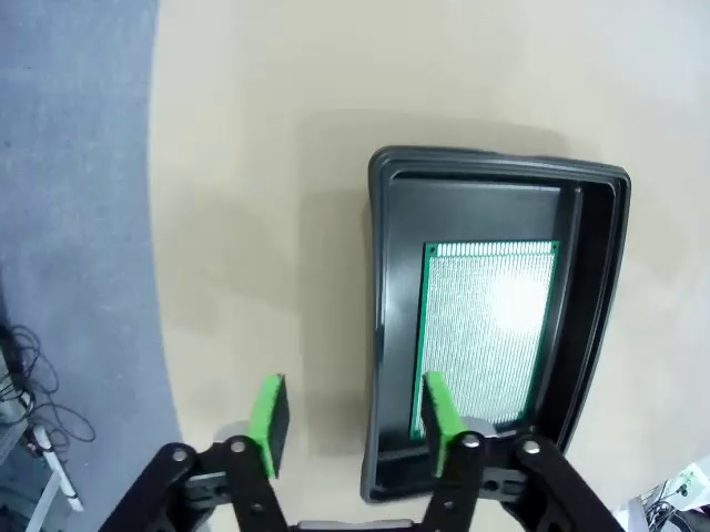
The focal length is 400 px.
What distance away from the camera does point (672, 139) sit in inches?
7.76

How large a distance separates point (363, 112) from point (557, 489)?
157mm

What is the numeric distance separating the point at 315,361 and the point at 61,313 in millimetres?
1207

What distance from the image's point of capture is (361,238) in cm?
18.4

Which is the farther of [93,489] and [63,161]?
[93,489]

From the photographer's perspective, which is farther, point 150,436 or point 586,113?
point 150,436

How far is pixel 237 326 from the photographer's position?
0.615ft

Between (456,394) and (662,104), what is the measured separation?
232mm

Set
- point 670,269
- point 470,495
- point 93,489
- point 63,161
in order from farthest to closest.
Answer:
point 93,489 > point 63,161 > point 670,269 > point 470,495

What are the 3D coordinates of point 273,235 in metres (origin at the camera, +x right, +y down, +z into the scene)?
(-0.036, -0.016, 0.176)

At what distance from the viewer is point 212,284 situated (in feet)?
0.586

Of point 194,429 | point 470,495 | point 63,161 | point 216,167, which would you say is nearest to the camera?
point 470,495

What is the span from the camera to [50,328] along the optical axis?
1.014 m

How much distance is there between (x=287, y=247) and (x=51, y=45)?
1185 mm

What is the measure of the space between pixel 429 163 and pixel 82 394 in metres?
1.433

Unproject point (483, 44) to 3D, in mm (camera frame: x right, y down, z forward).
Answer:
(62, -108, 163)

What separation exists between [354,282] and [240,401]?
0.090 meters

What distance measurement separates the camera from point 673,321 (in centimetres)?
24.8

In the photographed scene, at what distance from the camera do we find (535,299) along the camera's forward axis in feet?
0.689

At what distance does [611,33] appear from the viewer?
0.169m

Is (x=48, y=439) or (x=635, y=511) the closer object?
(x=635, y=511)

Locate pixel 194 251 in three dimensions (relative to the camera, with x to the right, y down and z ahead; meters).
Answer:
(-0.073, -0.009, 0.172)

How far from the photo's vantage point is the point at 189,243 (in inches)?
6.70
